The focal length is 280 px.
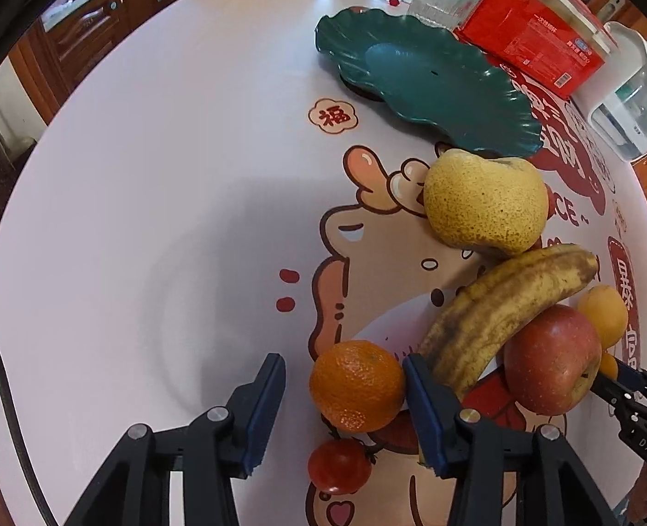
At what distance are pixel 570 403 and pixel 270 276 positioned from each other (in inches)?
7.03

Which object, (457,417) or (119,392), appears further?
(119,392)

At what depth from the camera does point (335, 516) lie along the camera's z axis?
0.103 m

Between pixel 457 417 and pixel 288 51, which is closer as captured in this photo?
pixel 457 417

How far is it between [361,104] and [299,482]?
0.249 meters

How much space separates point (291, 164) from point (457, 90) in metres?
0.196

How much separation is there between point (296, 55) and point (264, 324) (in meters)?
0.232

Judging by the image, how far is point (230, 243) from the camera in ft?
0.467

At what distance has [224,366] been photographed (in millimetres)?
122

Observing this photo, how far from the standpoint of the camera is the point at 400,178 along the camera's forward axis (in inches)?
6.84

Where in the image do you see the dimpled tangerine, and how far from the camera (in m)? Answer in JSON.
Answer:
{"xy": [358, 386], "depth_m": 0.088}

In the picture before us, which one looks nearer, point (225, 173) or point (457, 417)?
point (457, 417)

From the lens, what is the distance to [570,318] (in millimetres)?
106

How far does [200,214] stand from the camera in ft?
0.476

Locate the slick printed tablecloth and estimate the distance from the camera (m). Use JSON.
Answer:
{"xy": [157, 185], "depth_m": 0.147}

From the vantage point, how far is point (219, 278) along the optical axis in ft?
0.446

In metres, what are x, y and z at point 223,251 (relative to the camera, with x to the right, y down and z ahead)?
(-0.052, -0.006, 0.140)

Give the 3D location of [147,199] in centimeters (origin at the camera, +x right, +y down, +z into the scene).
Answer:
(-10.5, -4.0, 14.3)

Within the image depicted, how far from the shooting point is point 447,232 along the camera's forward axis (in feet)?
0.437
